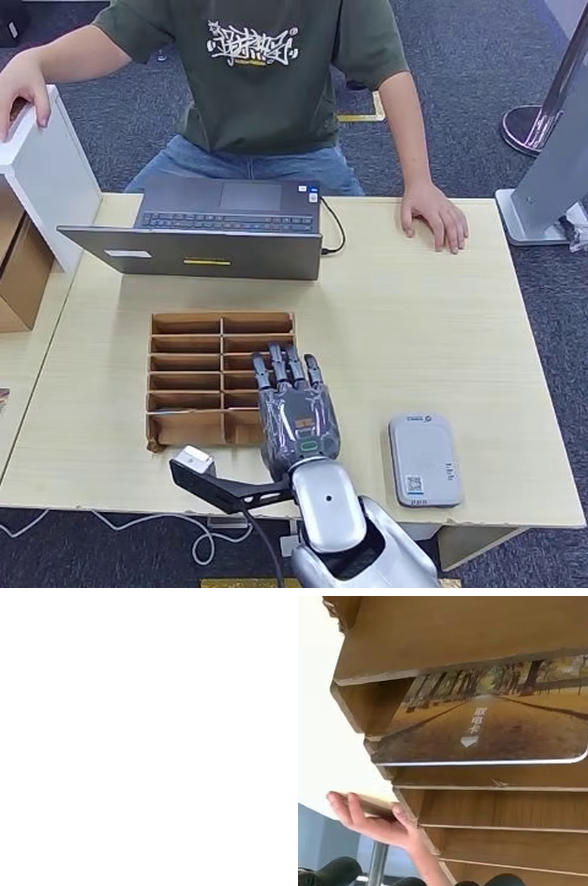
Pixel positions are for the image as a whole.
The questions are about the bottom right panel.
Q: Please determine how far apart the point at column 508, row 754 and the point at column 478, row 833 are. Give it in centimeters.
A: Approximately 10.6 centimeters.
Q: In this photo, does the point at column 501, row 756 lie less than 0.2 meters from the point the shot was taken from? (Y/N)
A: Y.
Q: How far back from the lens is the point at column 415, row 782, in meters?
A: The depth is 0.170 meters.
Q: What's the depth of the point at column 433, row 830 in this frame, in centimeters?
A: It's 19.5 centimeters away.
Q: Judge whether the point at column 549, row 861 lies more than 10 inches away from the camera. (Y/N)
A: N.
